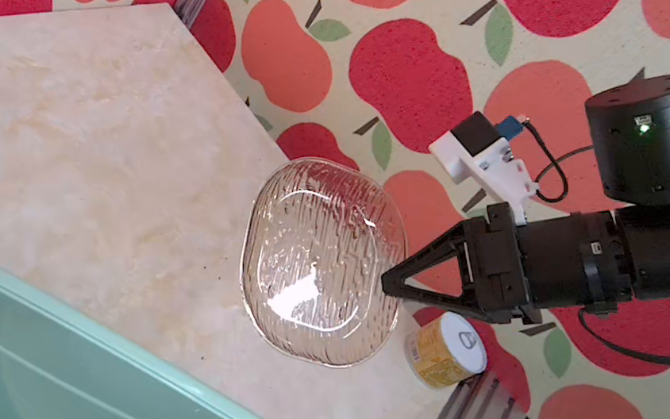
I want the one farther from the camera, the point at (48, 252) or the point at (606, 394).
point at (606, 394)
The point at (218, 16) — depth, in mm? Leave out the unit.
907
What's the camera's distance to the point at (86, 405), in mm? Leave out the unit.
311
Estimate the camera's range to the point at (72, 262). (in mm) Leave out the unit.
490
Give the depth of the point at (117, 354) relative to the camera. (in mm) Leave out the unit.
281
the depth at the point at (461, 273), in mm? Leave out the unit.
412
